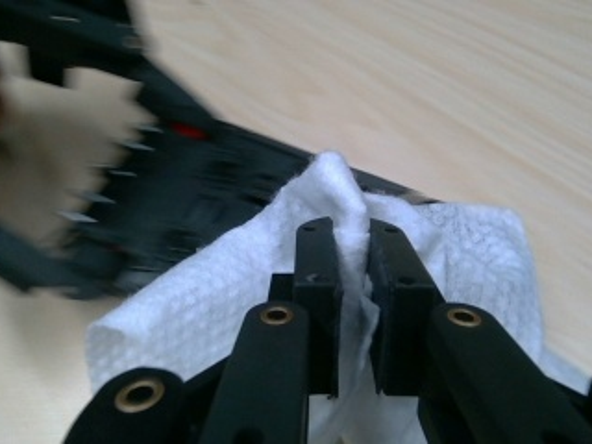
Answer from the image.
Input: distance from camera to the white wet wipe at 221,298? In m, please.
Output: 0.090
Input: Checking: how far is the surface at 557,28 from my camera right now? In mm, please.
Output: 236
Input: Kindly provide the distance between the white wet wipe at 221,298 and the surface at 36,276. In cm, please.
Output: 6.5
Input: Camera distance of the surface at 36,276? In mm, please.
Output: 118
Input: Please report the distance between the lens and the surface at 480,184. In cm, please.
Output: 17.1
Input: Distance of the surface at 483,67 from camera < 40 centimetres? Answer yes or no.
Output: yes
